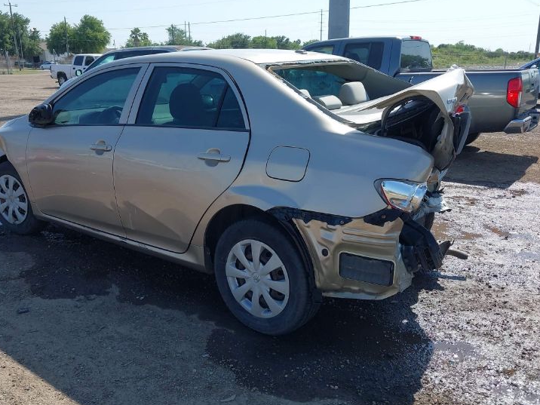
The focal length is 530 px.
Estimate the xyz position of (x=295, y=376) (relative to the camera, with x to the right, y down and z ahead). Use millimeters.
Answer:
(146, 1011, 3127)

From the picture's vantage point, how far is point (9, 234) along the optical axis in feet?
17.7

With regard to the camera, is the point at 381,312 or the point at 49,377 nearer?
the point at 49,377

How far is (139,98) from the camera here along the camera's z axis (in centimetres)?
410

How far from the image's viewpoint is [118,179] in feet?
13.3

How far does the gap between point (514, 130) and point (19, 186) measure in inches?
273

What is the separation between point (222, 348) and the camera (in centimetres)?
340

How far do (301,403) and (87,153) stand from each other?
2.59m

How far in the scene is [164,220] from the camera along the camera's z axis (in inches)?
152

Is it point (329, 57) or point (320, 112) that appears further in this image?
point (329, 57)

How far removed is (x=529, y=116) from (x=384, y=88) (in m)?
4.59

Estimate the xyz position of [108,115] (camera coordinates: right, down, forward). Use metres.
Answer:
(-1.31, -0.71, 4.31)

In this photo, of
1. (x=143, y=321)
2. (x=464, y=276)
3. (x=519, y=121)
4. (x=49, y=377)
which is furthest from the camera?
(x=519, y=121)

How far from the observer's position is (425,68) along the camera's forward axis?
999cm

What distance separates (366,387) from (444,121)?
175 centimetres

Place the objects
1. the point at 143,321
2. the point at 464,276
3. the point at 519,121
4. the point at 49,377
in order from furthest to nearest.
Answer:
1. the point at 519,121
2. the point at 464,276
3. the point at 143,321
4. the point at 49,377

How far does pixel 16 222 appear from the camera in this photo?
525 cm

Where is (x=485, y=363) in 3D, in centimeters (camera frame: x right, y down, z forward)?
(131, 98, 331)

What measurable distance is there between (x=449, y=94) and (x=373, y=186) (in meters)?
0.90

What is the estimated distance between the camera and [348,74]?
16.6ft

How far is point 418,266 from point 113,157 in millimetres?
2367

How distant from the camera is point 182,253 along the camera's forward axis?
387 cm

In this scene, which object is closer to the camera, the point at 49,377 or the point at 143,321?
the point at 49,377
